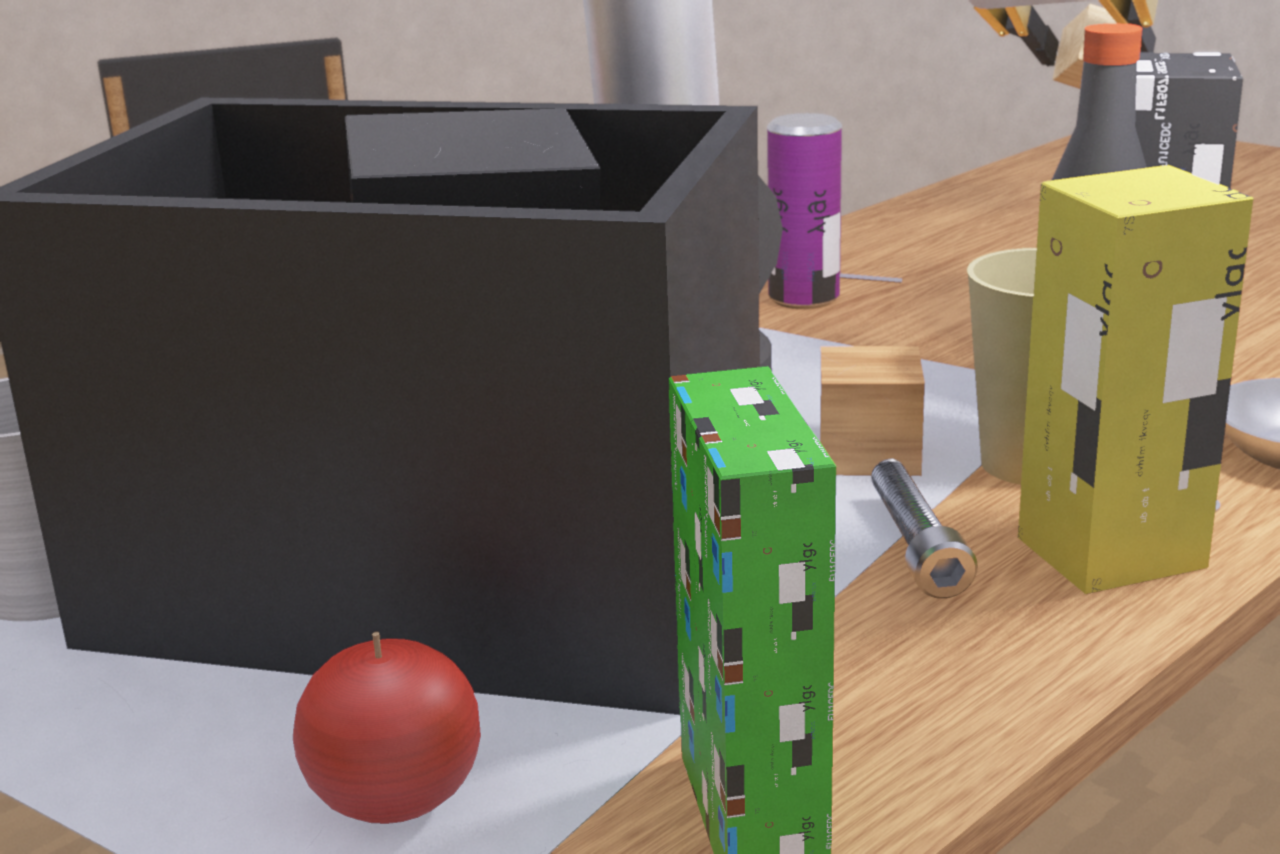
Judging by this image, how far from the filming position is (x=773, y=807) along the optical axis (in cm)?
55.7

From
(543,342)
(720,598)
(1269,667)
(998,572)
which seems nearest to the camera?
(720,598)

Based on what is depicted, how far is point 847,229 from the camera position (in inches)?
52.19

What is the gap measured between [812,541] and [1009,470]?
0.382 metres

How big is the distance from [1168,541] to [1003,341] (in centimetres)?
13.9

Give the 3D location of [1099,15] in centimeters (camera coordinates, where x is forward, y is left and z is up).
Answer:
(109.3, -32.0, 28.6)

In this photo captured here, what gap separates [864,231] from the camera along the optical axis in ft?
4.326

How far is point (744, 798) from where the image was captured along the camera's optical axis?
554 millimetres

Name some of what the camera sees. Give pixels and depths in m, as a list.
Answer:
- bolt (927, 540): 0.754 m

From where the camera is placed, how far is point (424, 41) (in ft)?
12.747

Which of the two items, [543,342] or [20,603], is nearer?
[543,342]

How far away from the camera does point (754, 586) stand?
0.520 m

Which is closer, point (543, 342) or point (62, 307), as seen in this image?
point (543, 342)

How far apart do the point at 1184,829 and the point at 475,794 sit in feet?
5.407

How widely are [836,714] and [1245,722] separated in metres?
1.783

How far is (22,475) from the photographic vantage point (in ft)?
2.441

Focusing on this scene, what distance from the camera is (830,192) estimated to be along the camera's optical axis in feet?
3.654

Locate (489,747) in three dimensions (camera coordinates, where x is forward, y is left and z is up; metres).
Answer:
(0.662, 0.063, -0.135)
